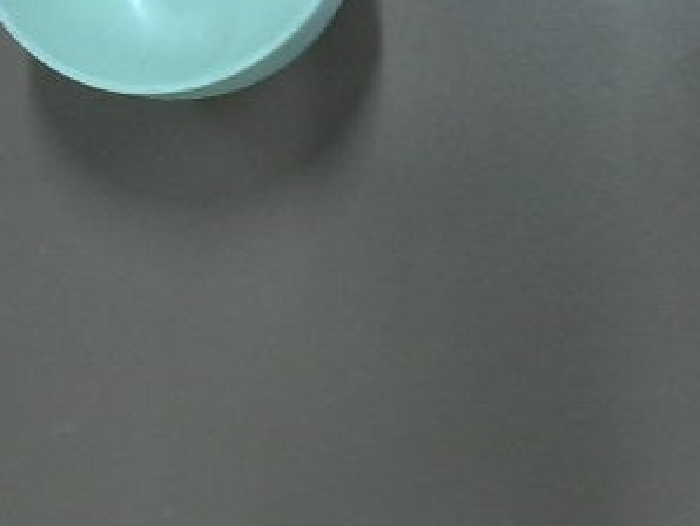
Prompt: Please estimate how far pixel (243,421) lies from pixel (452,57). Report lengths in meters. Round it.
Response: 0.15 meters.

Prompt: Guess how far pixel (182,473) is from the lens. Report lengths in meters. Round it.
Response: 0.40 meters.

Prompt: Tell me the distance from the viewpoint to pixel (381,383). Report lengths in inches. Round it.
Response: 15 inches.

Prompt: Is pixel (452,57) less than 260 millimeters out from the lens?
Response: No.

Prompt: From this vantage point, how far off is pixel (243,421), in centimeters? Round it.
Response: 40 centimeters.

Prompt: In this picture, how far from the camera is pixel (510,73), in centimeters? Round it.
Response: 39 centimeters.

